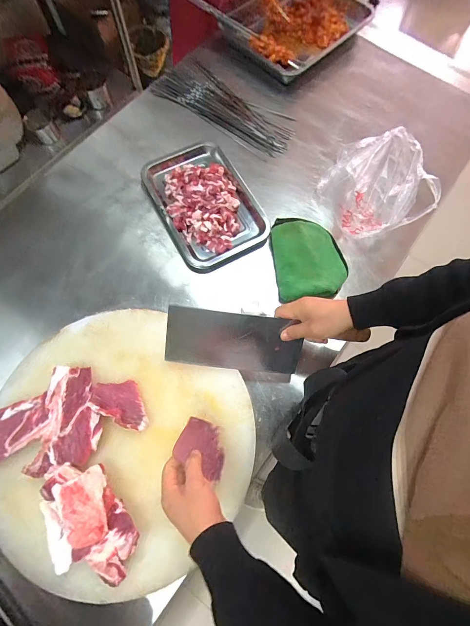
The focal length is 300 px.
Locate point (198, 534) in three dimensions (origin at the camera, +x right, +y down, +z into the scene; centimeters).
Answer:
(-4.5, 27.2, 37.2)

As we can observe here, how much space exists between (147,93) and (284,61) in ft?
1.292

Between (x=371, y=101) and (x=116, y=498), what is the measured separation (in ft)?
3.591

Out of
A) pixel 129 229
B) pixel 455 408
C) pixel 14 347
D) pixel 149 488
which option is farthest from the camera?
pixel 129 229

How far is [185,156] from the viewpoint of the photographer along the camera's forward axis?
755mm

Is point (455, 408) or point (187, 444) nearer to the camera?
point (455, 408)

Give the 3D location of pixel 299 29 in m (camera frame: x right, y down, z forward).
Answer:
(0.196, -0.867, 0.927)

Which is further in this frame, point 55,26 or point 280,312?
point 55,26

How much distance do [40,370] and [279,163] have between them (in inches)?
27.37

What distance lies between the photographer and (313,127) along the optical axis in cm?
78.4

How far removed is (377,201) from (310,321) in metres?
0.414

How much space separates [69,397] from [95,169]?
57.0cm

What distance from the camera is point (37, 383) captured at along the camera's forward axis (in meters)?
0.537

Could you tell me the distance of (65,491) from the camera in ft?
1.483

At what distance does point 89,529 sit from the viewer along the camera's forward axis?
1.429ft

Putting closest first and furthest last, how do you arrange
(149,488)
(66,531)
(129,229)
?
(66,531) → (149,488) → (129,229)

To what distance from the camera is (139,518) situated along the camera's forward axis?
18.94 inches

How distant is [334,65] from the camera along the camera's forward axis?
81.3 centimetres

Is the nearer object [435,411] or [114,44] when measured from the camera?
[435,411]

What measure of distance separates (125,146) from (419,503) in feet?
2.911

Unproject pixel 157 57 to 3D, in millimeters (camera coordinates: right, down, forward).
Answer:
(-442, -1454, 1724)

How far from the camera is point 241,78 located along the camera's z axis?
2.816 ft

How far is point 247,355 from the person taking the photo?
21.21 inches
